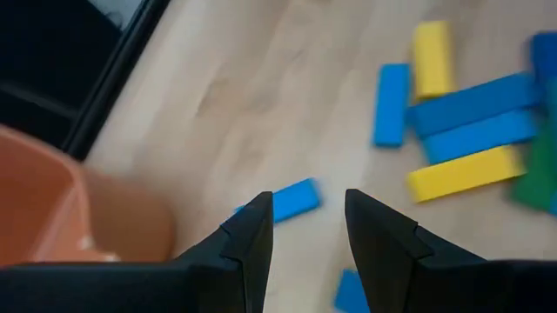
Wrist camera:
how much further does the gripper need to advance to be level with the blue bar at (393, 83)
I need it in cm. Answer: 16.0 cm along the approach axis.
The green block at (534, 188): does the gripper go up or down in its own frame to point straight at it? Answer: In the gripper's own frame, pointing straight at the green block at (534, 188) requires the gripper to move down.
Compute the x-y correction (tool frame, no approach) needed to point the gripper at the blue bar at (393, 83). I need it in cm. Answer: Slide 8.9 cm to the right and 3.3 cm up.
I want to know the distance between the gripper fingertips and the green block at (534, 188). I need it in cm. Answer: About 19.8 cm from the green block at (534, 188).
